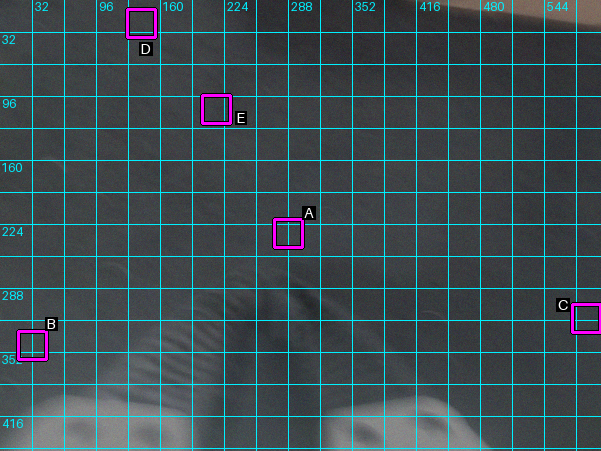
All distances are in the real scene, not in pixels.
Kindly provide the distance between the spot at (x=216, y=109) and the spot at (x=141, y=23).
0.041 metres
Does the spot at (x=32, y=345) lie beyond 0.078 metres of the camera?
Yes
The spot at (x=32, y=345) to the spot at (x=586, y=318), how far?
0.193 metres
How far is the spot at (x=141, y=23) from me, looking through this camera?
0.154 metres
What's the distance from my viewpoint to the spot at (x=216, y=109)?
0.154 metres
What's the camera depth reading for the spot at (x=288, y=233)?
0.147 metres
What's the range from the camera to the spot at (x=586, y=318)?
0.152 metres
